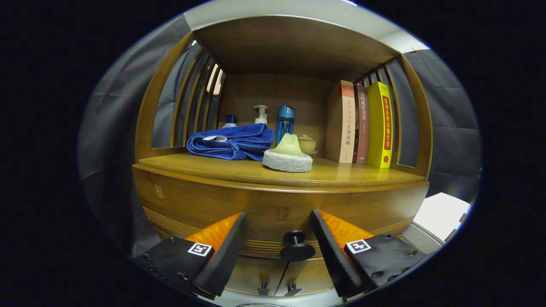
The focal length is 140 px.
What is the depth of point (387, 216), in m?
0.16
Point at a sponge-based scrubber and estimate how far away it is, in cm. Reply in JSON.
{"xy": [285, 158], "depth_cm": 19.8}
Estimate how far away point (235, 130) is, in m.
0.30
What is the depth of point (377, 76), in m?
0.30
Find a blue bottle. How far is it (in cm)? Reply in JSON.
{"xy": [285, 128], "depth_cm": 46.2}
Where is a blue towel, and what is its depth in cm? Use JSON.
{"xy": [251, 137], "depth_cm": 28.4}
